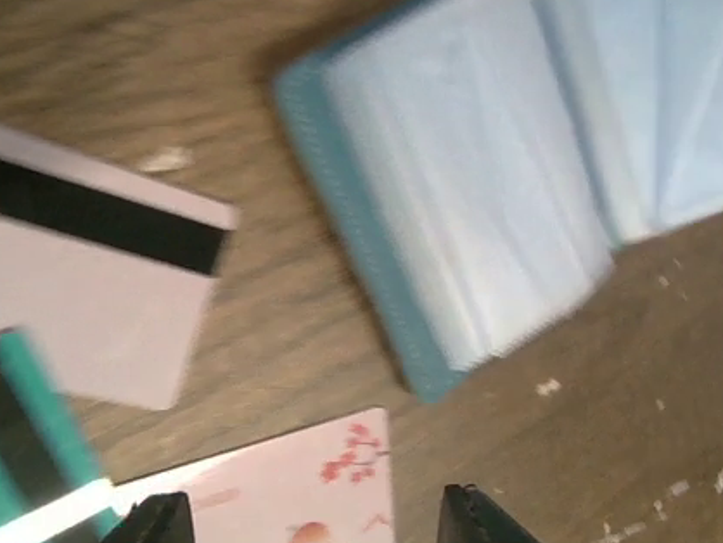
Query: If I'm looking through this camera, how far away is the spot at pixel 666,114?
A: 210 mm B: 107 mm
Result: A
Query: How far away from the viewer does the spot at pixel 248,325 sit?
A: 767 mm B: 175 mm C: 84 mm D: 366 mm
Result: B
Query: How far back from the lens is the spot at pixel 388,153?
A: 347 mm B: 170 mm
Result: B
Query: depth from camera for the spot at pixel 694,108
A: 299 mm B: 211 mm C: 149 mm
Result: B
